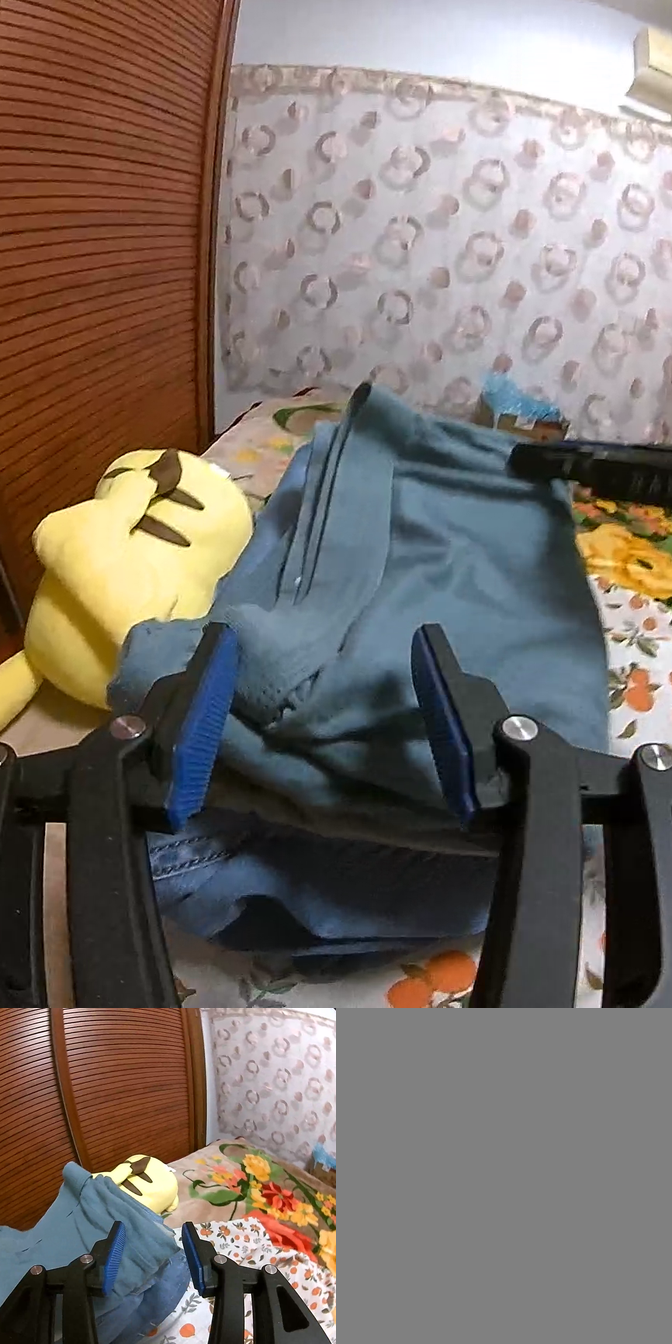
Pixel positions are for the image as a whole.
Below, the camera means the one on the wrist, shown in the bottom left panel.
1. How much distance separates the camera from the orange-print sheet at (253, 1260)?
Its depth is about 44.6 cm.
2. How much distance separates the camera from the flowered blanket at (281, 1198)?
Its depth is about 71.6 cm.
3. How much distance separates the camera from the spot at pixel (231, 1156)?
Its depth is about 96.7 cm.
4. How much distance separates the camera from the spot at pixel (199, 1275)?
Its depth is about 7.4 cm.
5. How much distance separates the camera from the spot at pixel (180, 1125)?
Its depth is about 119.7 cm.
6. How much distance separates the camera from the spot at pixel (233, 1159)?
Its depth is about 94.7 cm.
